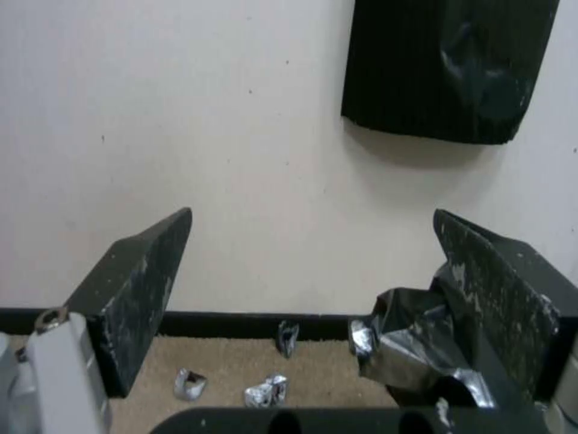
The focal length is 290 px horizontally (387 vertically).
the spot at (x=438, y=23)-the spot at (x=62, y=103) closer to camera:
The spot at (x=438, y=23).
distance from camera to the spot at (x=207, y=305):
26 inches.
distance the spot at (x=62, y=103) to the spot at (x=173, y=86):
8 inches.
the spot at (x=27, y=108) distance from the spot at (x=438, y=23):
26 inches.
